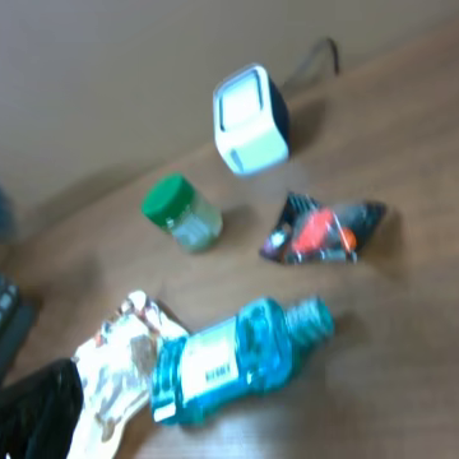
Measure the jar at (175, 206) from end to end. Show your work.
Physical span ≈ 10.0 cm
Edges: (154, 186), (212, 242)
Apparent span = √((212 − 154)² + (242 − 186)²) = 81 px
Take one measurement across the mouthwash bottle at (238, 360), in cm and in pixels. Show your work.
Physical span ≈ 6.6 cm
Edges: (221, 323), (254, 392)
Apparent span = √((254 − 221)² + (392 − 323)²) = 76 px
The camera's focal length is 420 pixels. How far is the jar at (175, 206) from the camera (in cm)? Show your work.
Depth = focal length × physical span ÷ apparent span = 420 × 10.0 ÷ 81 = 51.9 cm
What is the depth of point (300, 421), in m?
0.305
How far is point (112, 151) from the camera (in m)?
0.792
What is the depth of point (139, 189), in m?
0.782
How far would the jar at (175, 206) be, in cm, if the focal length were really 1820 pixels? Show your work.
Depth = focal length × physical span ÷ apparent span = 1820 × 10.0 ÷ 81 = 224.7 cm
